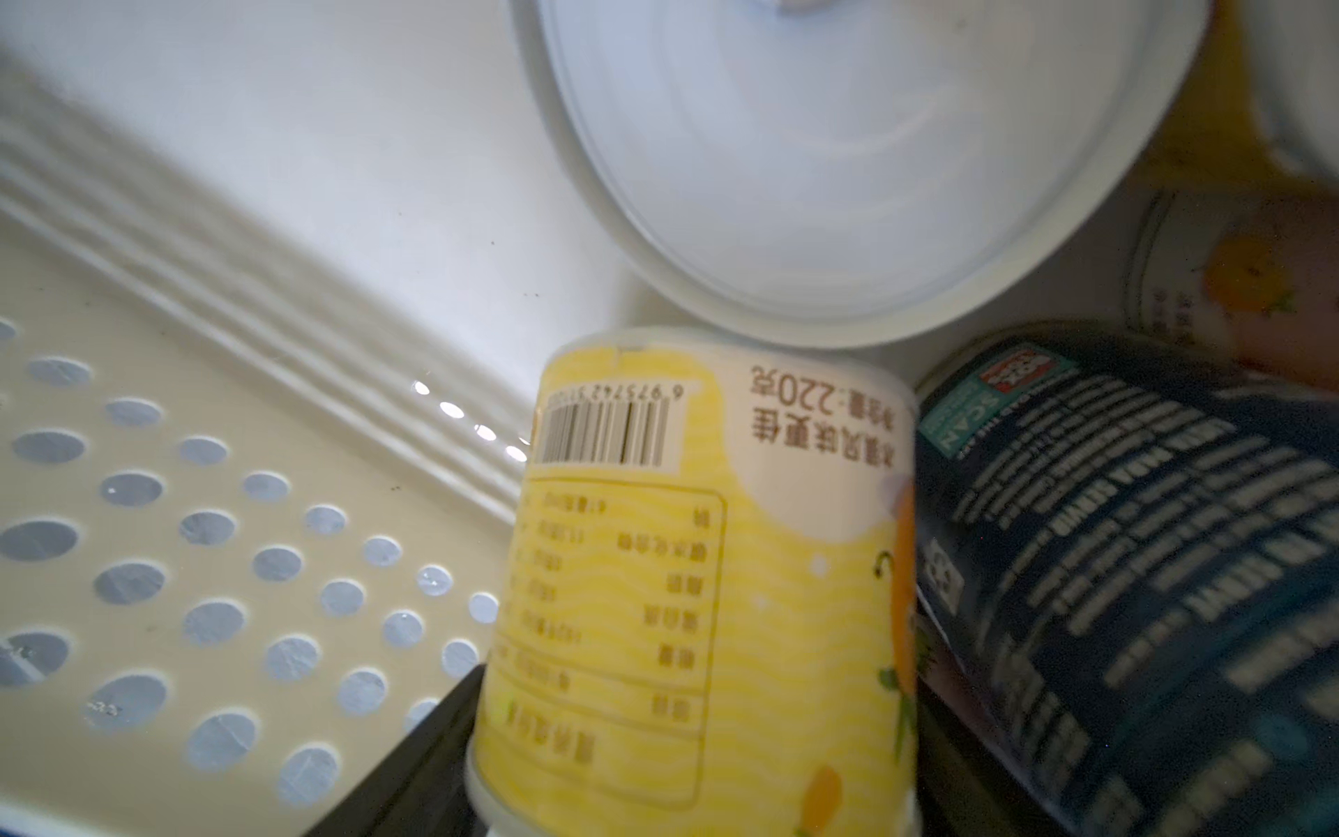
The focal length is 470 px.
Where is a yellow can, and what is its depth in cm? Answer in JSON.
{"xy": [699, 699], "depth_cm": 5.8}
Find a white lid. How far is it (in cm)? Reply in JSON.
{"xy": [853, 158], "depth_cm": 6.1}
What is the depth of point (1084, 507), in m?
0.077
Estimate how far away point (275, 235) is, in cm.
11.3
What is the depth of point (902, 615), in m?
0.069
